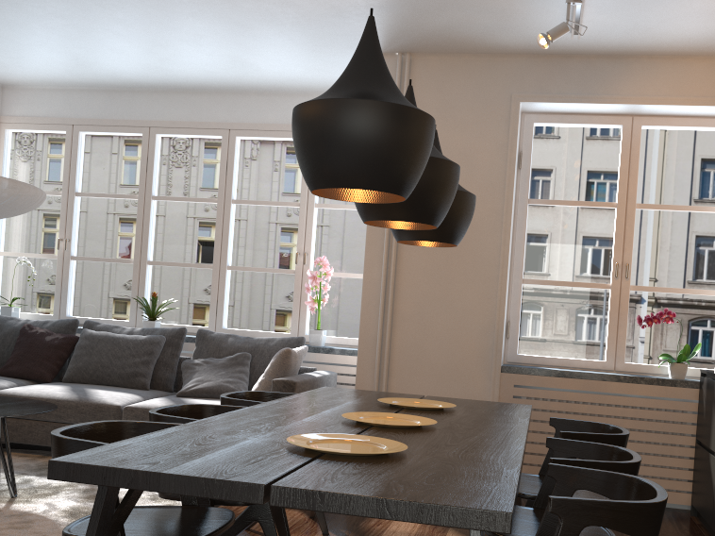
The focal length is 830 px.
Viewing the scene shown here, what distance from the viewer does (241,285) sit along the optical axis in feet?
208

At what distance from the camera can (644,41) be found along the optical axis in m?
4.94

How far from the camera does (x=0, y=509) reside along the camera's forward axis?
402 centimetres

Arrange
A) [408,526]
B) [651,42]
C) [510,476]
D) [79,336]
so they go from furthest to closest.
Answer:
[79,336] > [651,42] > [408,526] > [510,476]

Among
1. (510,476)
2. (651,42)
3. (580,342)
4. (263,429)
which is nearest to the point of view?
(510,476)

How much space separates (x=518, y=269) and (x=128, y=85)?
3.57m

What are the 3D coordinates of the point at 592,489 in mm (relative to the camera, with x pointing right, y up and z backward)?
(686, -644, -2376)

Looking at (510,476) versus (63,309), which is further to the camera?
(63,309)

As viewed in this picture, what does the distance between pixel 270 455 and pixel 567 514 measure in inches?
31.1

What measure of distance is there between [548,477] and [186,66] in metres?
4.39

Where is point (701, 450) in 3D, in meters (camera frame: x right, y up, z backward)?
(2.00, -1.06, -4.74)

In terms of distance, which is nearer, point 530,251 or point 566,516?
point 566,516

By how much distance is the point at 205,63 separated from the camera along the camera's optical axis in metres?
6.13

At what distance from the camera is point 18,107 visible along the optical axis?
23.7 ft

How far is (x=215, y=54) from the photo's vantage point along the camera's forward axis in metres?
5.88

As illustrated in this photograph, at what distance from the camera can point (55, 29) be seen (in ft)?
18.5

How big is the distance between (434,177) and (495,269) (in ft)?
8.12

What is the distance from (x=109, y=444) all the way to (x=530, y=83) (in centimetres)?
394

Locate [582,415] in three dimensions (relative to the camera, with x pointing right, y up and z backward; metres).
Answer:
(1.40, -0.92, -5.11)

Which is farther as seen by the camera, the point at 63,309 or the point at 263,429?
the point at 63,309

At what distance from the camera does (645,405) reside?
16.5ft

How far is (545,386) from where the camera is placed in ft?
17.0

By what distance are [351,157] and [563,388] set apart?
11.0 feet
